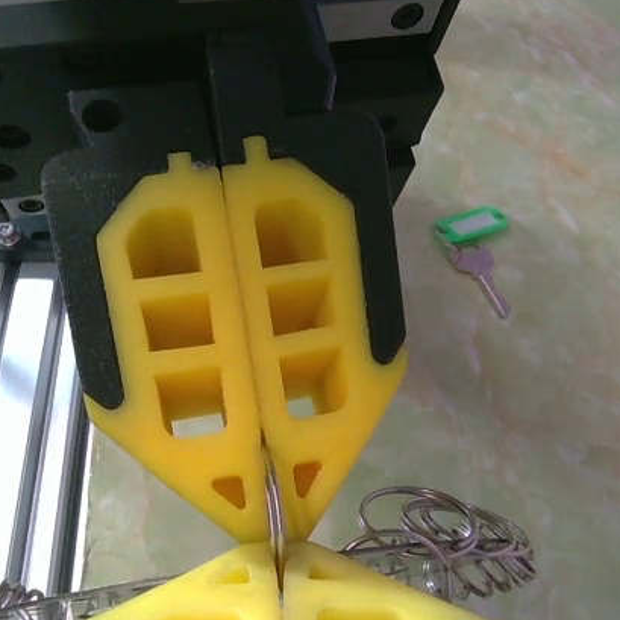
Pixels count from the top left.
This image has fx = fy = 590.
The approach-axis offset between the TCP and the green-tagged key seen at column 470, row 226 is 27.0 centimeters.
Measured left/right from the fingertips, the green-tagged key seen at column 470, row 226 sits 11.6 centimeters to the right.
